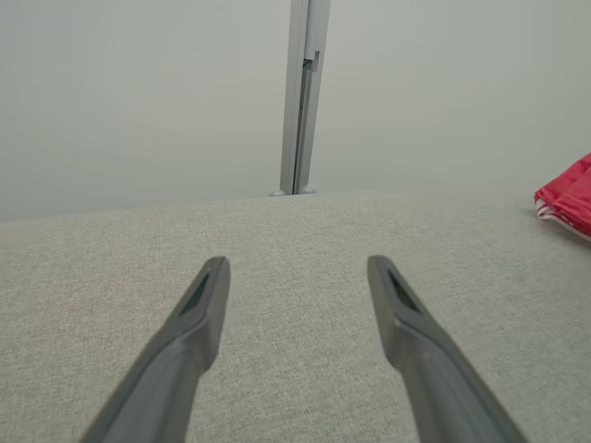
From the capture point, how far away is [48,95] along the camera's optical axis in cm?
53.0

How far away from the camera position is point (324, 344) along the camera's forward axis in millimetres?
205

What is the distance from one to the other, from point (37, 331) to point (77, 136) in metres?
0.462

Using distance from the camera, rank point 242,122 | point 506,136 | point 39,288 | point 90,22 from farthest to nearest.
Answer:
point 506,136, point 242,122, point 90,22, point 39,288

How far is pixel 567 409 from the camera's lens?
7.01 inches

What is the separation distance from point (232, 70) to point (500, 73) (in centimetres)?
59.1

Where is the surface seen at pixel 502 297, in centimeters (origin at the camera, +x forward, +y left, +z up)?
(25.6, -15.9, -5.8)

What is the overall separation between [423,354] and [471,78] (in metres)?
0.843

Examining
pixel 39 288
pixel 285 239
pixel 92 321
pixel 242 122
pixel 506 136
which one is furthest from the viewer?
pixel 506 136

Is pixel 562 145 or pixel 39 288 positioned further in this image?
pixel 562 145

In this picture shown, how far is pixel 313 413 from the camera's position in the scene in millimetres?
167

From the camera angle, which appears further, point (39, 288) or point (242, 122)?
point (242, 122)

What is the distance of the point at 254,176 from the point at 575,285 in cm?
55.2

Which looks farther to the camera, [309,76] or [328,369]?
[309,76]

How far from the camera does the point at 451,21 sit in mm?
680

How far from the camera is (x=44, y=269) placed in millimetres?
260

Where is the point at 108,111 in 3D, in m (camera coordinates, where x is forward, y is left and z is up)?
(0.567, 0.297, 0.174)

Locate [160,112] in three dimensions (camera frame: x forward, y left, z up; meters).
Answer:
(0.593, 0.224, 0.180)

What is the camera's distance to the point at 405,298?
0.086m

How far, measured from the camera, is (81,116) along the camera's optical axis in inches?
21.97

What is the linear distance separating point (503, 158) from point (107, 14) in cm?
91.4

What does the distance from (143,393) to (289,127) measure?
25.92 inches

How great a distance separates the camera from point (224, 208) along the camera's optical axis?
37.0 cm
